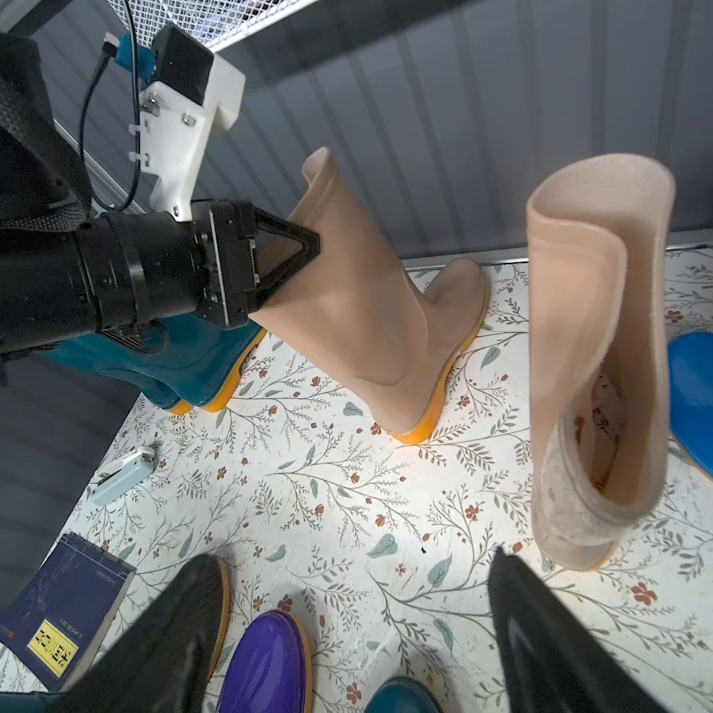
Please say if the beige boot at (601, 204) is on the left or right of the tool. right
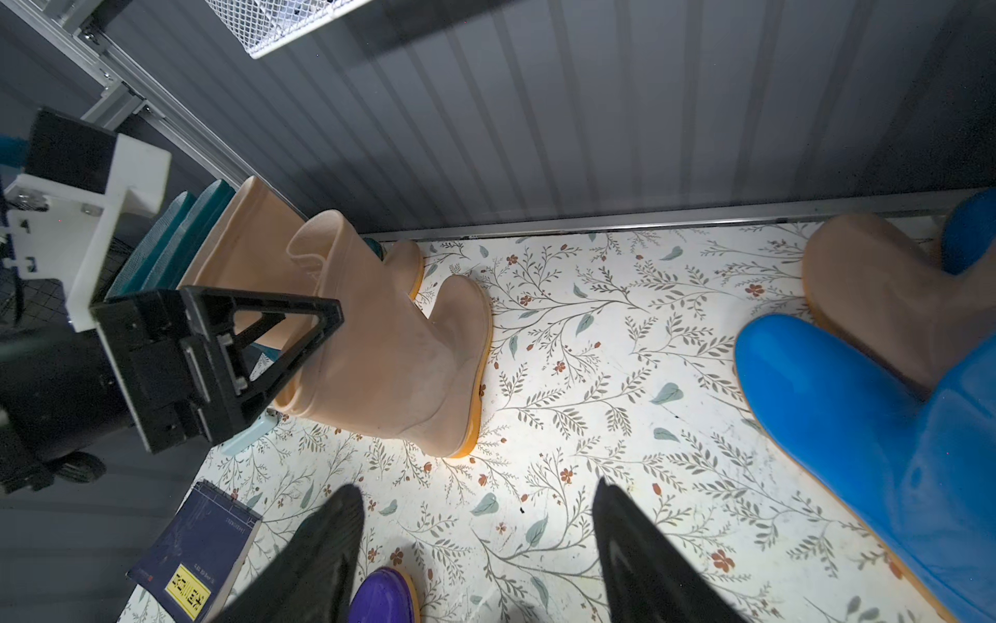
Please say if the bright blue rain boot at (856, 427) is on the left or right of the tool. right
